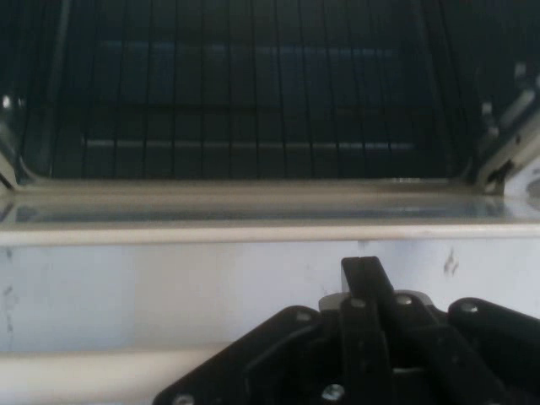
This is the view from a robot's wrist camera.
Prompt: Let me know the depth of the spot at <305, 170>.
Response: About 446 mm

Prompt: Where along the depth axis is the spot at <413, 47>, counting from the camera?
Response: About 501 mm

Prompt: What's the as-the-crow-flies distance from the spot at <225, 261> to the spot at <165, 272>?
Response: About 52 mm

Prompt: camera to the spot at <181, 137> distance pls
Response: About 446 mm

Prompt: In three-dimensional space, how far apart are the spot at <207, 25> and the spot at <413, 47>?
Response: About 200 mm

Prompt: How far is the spot at <305, 170> to the spot at <181, 137>?
Response: About 111 mm

Prompt: please estimate depth for the spot at <165, 272>
Response: About 437 mm

